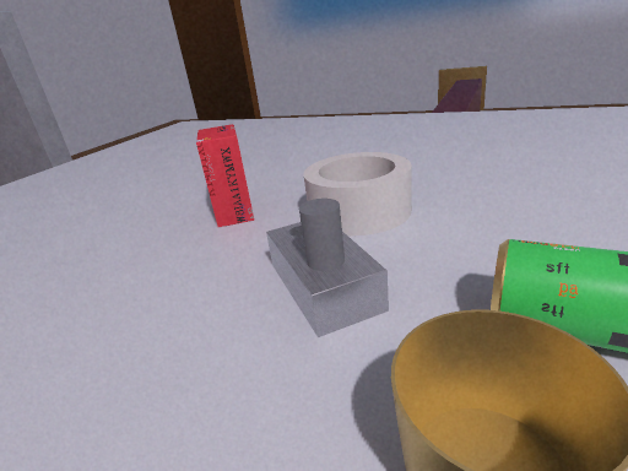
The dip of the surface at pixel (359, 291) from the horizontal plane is 90 degrees.
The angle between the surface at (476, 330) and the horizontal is 86 degrees.
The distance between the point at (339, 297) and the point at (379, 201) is 13.5 centimetres.
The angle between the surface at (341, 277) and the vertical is 89 degrees.
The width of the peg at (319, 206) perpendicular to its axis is 2.6 centimetres.
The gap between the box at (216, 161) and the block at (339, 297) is 10.2 centimetres.
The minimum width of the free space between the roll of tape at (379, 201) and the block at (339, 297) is 2.6 centimetres.
